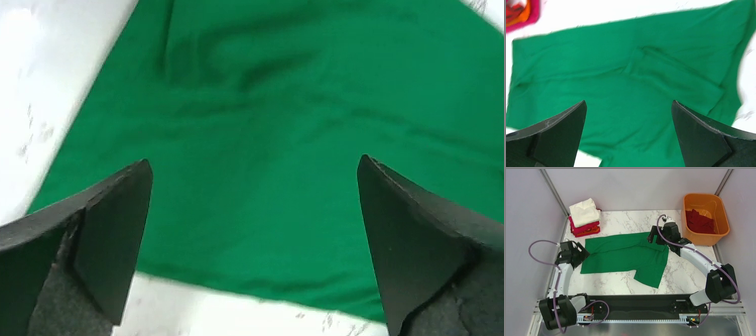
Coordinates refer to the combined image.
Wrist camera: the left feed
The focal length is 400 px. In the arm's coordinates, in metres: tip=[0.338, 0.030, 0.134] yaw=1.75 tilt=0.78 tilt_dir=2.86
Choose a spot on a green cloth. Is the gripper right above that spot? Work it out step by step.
Green cloth: at (312, 77)
Spot straight below the gripper: (177, 114)
Offset right in the image ≈ 0.101 m
Offset up in the image ≈ 0.021 m
Image right, in the arm's axes = (cos(yaw), sin(yaw)) = (cos(1.75), sin(1.75)) = (-0.178, 0.984)
Image up, in the arm's axes = (-sin(yaw), cos(yaw)) = (-0.984, -0.178)
Move = offset right · image right + offset up · image up = 0.101 · (-0.178, 0.984) + 0.021 · (-0.984, -0.178) = (-0.039, 0.096) m
Goal = tip + move = (0.338, 0.030) + (-0.039, 0.096) = (0.299, 0.126) m
Length of the move = √((-0.039)² + 0.096²) = 0.104 m
Lined up (within 0.02 m)? 0.104 ≥ 0.02, so no
